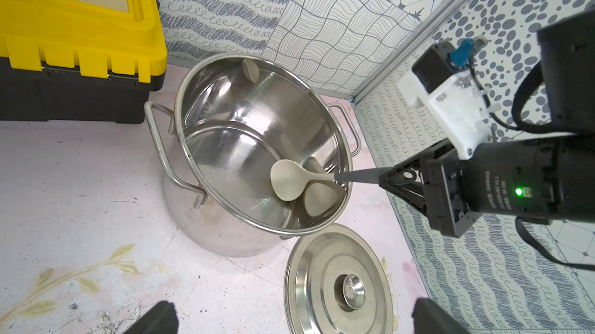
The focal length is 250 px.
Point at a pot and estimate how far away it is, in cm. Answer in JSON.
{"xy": [251, 118], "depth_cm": 49.3}
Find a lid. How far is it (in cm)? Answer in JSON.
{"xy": [337, 293], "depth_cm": 46.6}
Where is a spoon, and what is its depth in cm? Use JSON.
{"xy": [290, 176], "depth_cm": 50.1}
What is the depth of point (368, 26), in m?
0.621
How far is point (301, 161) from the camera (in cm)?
51.1
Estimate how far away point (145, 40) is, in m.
0.288
